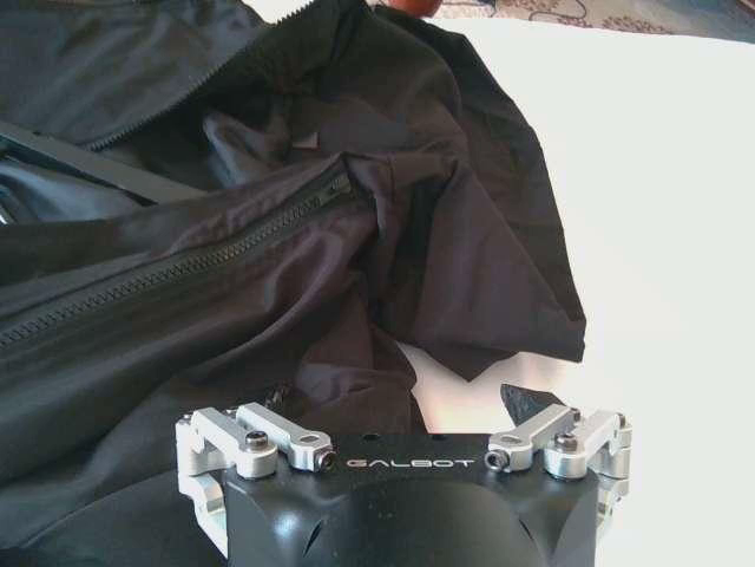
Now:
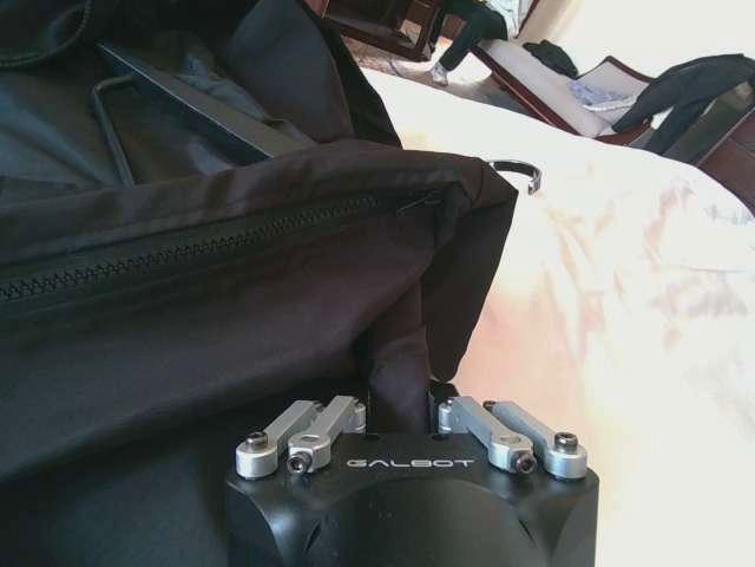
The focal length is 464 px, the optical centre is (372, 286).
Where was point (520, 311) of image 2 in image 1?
[676, 338]
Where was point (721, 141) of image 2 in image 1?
out of view
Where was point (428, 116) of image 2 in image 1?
[572, 71]
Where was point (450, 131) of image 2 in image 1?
[599, 89]
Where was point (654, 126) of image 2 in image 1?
out of view
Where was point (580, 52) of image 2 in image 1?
out of view
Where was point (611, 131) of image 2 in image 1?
out of view
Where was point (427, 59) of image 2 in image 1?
out of view
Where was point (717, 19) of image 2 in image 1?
out of view
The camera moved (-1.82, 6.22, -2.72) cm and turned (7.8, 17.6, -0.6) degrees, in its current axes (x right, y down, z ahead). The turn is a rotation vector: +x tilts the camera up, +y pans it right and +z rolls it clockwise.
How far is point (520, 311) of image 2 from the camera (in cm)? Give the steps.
Match in image 1: (676, 338)
Lens distortion: small
With the camera's turn undone = (676, 338) rotated by (-7.8, -17.6, 0.6) degrees = (505, 395)
Parallax in y = 395 - 311 = 84 px
Pixels from centre = 395 - 286 = 109 px
Depth = (focal length * move down - pixels from centre * move ahead) / parallax = (464 * 6.22 - 109 * (-2.72)) / 84 = (2886.08 - (-296.48)) / 84 = 3182.56 / 84 = 37.9 cm
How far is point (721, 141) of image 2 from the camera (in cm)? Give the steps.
Match in image 1: out of view, so can't triangulate
Estimated depth ≈ 242.3 cm
